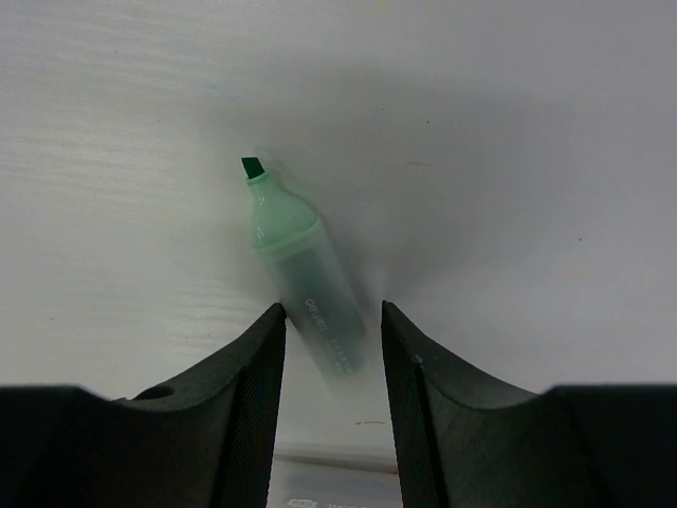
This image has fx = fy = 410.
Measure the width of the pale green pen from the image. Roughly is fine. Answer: About 2 cm
